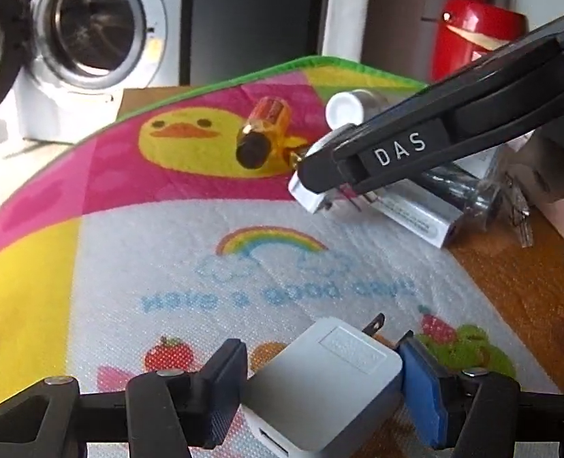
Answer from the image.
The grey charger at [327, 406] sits 13.4 cm from the camera.
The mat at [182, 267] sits 23.4 cm from the camera.
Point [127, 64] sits 135.3 cm from the camera.
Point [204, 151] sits 34.3 cm from the camera.
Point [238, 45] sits 129.2 cm from the camera.
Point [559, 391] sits 18.7 cm from the camera.
